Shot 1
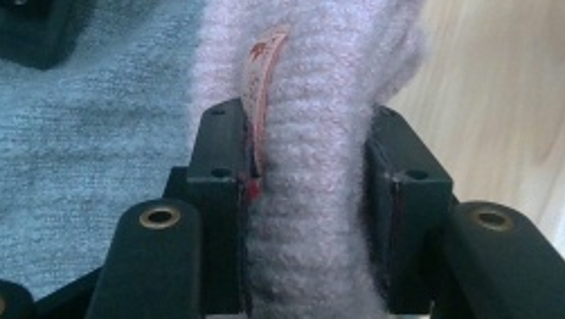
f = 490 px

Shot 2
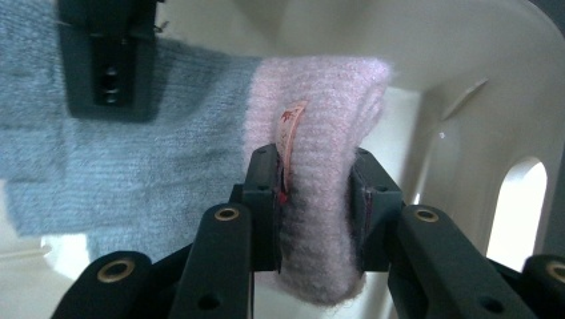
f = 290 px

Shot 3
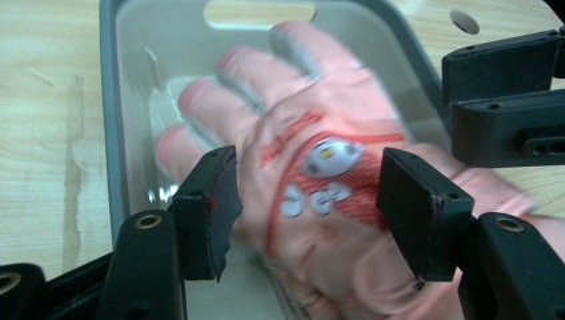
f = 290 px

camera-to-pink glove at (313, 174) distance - 11.9 centimetres
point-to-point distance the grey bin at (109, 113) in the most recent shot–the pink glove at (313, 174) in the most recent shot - 9.0 centimetres
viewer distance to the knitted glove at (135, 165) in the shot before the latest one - 10.6 centimetres
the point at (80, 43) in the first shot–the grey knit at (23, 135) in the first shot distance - 2.7 centimetres
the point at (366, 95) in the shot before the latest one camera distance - 9.9 centimetres
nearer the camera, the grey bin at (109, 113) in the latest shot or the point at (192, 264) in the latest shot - The point at (192, 264) in the latest shot
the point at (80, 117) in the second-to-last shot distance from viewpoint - 9.4 centimetres
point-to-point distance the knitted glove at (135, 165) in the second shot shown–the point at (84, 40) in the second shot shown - 4.5 centimetres
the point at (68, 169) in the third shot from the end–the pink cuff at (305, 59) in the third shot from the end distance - 6.3 centimetres
